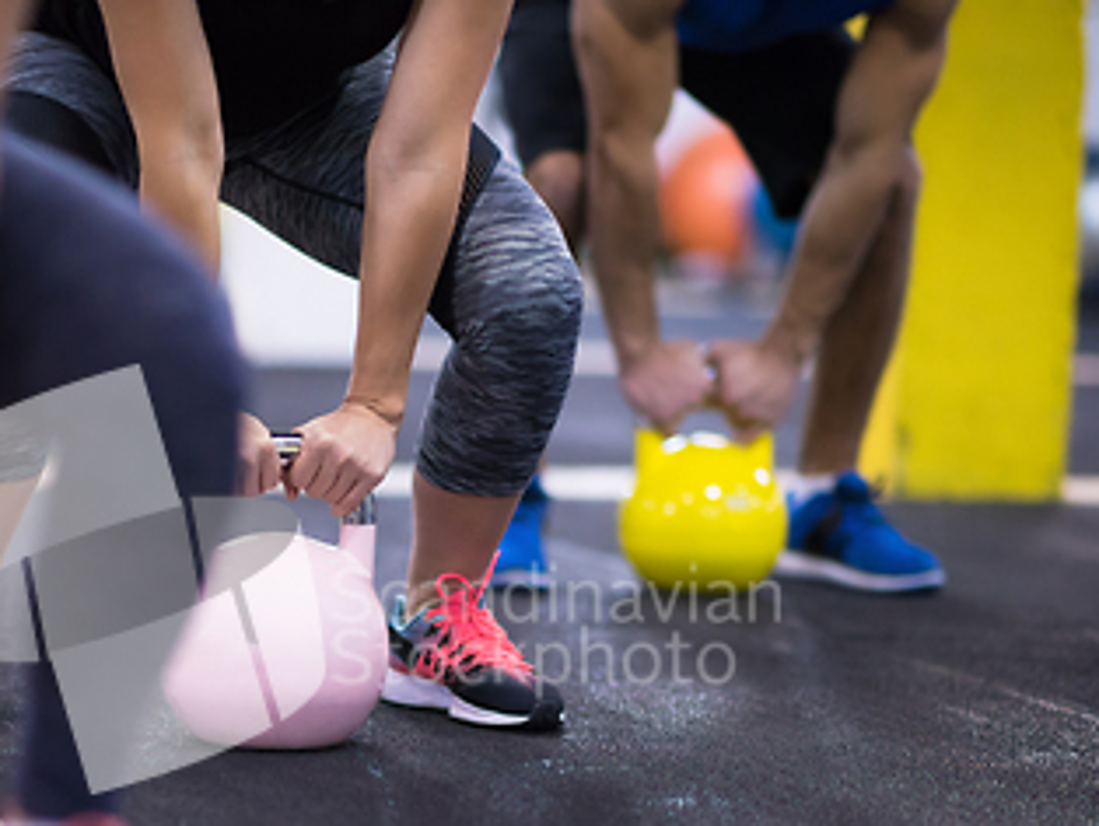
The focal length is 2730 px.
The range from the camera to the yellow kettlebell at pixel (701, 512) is 3.2 m.
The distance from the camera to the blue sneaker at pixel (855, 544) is 3.4 m.
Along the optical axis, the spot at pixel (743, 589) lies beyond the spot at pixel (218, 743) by 0.8 m.
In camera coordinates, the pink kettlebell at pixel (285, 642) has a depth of 2.5 m.
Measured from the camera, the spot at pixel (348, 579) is 2.5 m away.
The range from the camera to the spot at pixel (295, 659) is 2.5 m.
